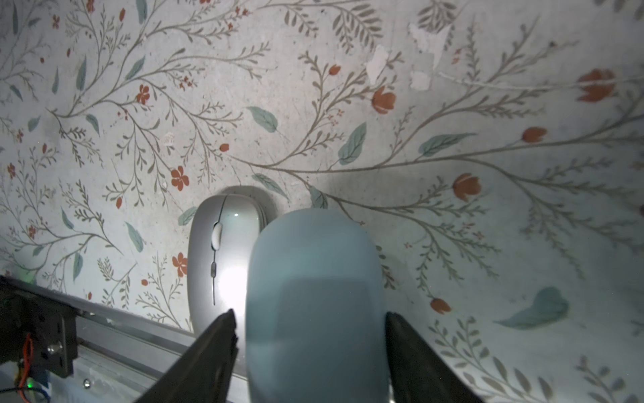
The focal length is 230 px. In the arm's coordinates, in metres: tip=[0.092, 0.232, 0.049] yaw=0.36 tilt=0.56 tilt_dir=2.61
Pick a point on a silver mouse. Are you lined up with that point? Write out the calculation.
Silver mouse: pixel (229, 221)
Spot straight below the gripper: (339, 287)
Error right in the image ≈ -0.063 m
Error up in the image ≈ 0.035 m
Image right, in the arm's axes = (cos(yaw), sin(yaw)) = (cos(0.36), sin(0.36)) = (0.936, 0.352)
Image up, in the arm's axes = (-sin(yaw), cos(yaw)) = (-0.352, 0.936)
Move = error right × image right + error up × image up = -0.063 × (0.936, 0.352) + 0.035 × (-0.352, 0.936) = (-0.071, 0.011) m
Goal = tip + move = (0.092, 0.232) + (-0.071, 0.011) = (0.021, 0.243) m
Distance to move = √((-0.071)² + 0.011²) = 0.072 m
Lined up (within 0.02 m)? 0.072 ≥ 0.02, so no
